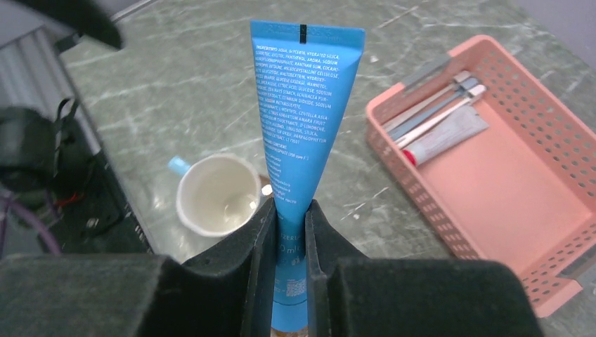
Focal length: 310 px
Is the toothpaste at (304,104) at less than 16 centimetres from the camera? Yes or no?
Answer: Yes.
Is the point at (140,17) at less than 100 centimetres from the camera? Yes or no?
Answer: Yes.
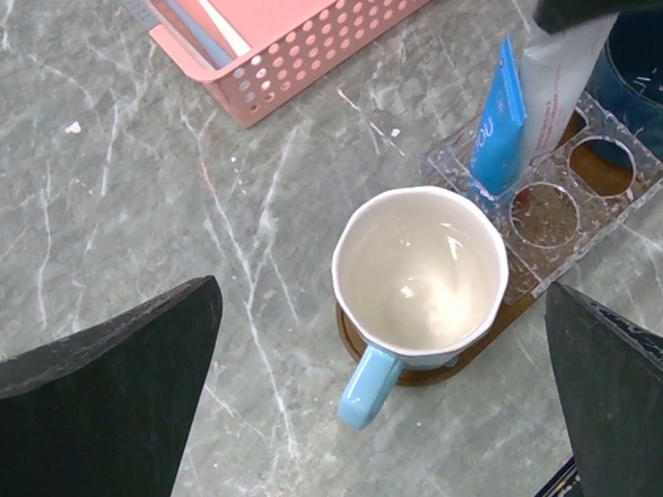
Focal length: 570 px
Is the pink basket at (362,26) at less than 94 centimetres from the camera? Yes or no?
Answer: Yes.
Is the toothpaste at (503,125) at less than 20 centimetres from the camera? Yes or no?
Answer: No.
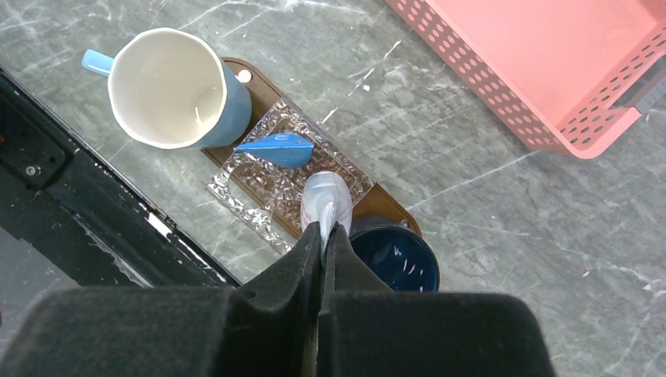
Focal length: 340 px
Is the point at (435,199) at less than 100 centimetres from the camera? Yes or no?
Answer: Yes.
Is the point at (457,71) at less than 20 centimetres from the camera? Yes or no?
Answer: No.
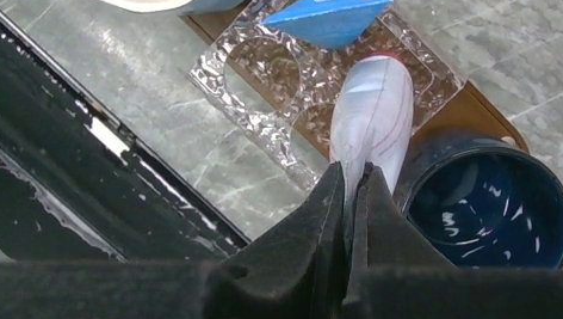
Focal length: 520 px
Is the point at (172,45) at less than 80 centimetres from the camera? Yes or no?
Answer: Yes.
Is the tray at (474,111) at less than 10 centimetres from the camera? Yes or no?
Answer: No.
